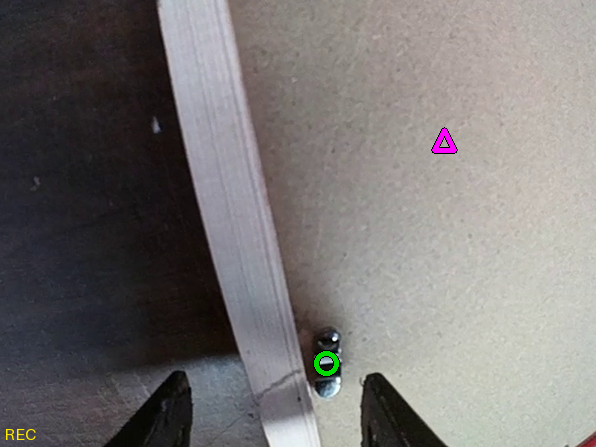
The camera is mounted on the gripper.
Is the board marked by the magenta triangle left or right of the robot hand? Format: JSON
{"result": "right"}
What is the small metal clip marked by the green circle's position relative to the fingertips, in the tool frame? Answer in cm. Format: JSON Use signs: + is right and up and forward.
{"right_cm": 1.4, "up_cm": 0.1, "forward_cm": 1.0}
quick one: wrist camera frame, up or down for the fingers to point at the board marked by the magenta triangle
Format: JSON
{"result": "up"}
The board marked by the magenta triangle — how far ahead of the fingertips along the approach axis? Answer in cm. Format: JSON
{"result_cm": 2.9}
